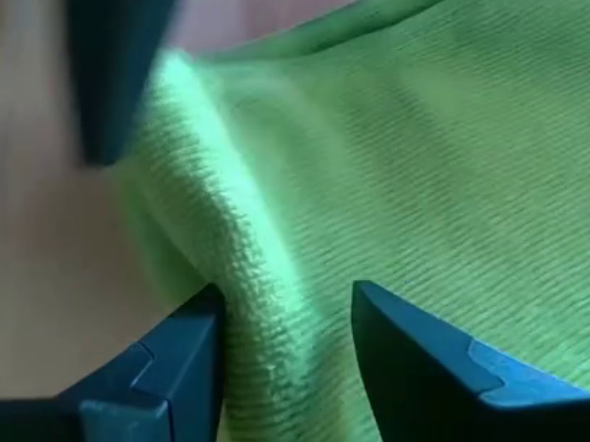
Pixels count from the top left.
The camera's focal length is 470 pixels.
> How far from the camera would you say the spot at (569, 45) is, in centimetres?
15.1cm
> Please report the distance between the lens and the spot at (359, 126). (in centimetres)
13.9cm
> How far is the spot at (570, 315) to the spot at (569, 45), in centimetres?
8.4cm
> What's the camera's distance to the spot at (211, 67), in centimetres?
14.6cm
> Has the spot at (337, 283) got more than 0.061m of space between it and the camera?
yep
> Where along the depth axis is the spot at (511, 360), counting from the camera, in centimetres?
7.2cm
